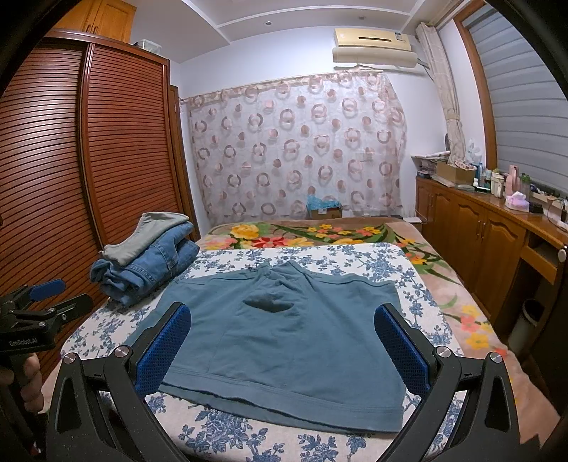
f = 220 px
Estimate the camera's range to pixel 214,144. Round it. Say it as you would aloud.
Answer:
Two hundred thirteen centimetres
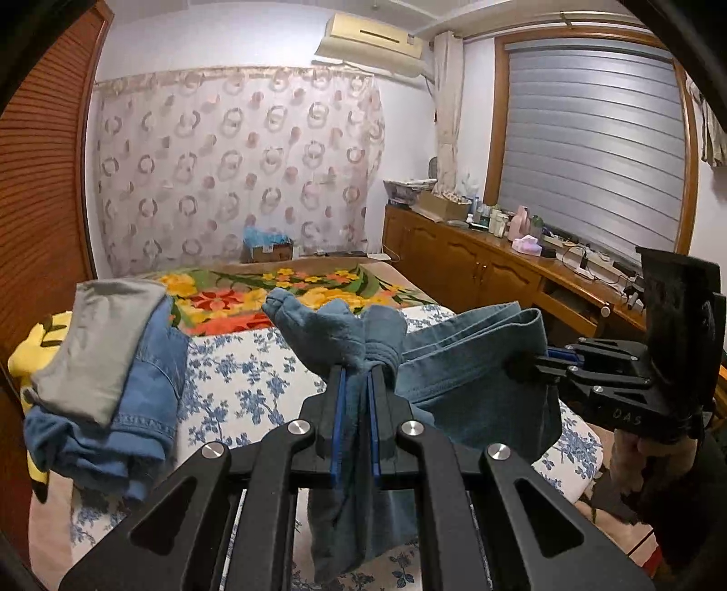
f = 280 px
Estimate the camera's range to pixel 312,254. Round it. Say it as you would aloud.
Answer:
Two hundred twenty-four centimetres
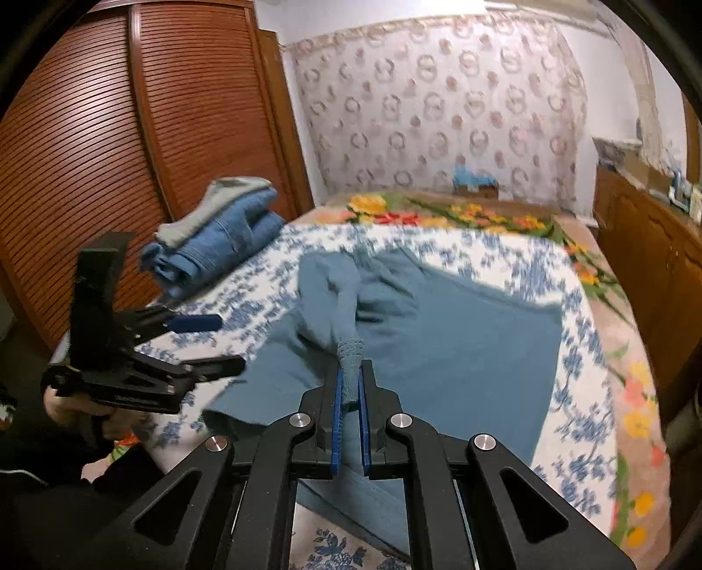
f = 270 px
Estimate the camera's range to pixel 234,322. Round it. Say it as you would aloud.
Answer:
Twenty-nine centimetres
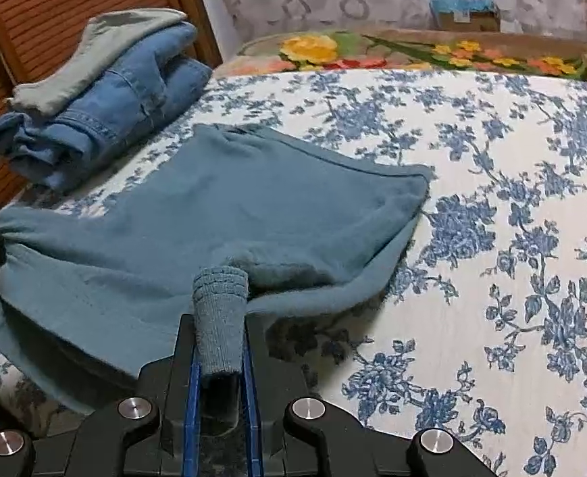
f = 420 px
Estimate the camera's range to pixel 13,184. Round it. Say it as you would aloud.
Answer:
Eighty-seven centimetres
